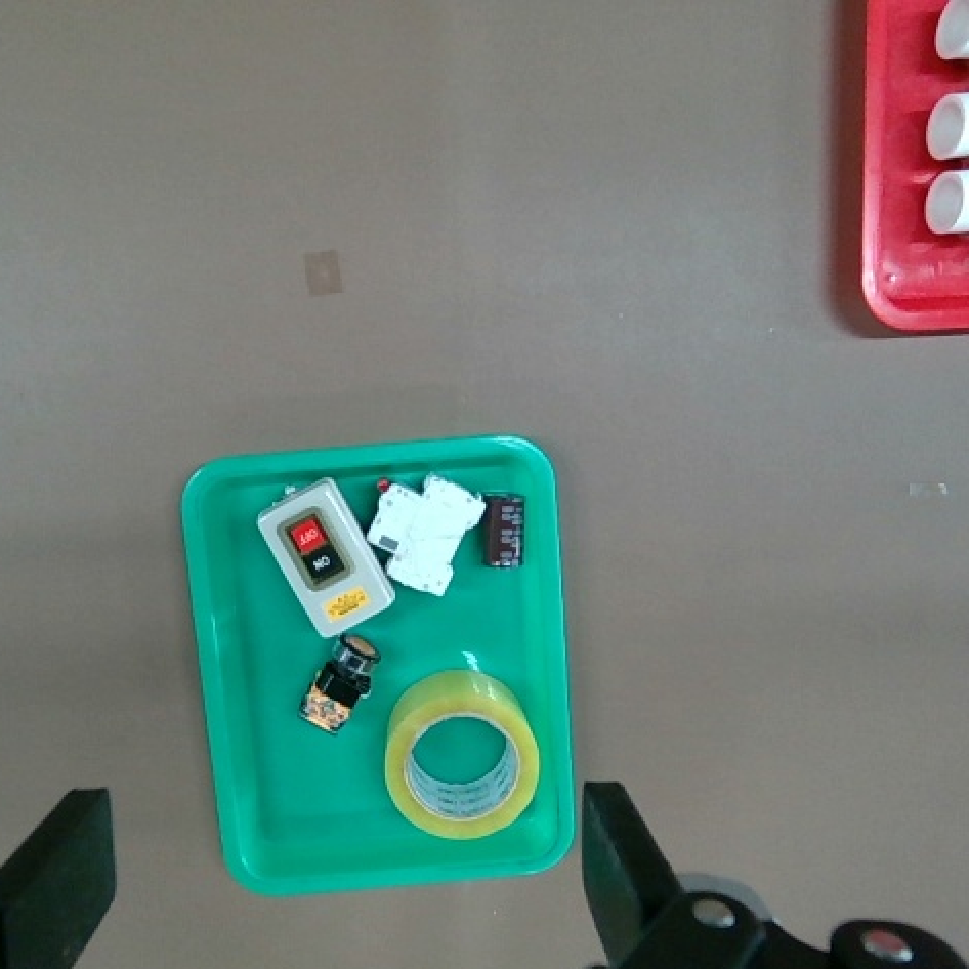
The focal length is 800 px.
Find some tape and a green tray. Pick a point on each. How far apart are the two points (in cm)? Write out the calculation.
Tape: pixel (457, 810), depth ≈ 57.8 cm
Green tray: pixel (310, 820), depth ≈ 61.8 cm
Difference across the image ≈ 11.5 cm
Depth difference = 61.8 - 57.8 = 4.0 cm
Straight-line distance = sqrt(difference across the image^2 + depth difference^2) = sqrt(11.5^2 + 4.0^2) = 12.2 cm
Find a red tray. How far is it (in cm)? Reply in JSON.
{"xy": [924, 281], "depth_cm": 57.1}
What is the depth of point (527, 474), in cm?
56.5
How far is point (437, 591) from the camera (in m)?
0.560
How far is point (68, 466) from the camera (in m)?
0.579
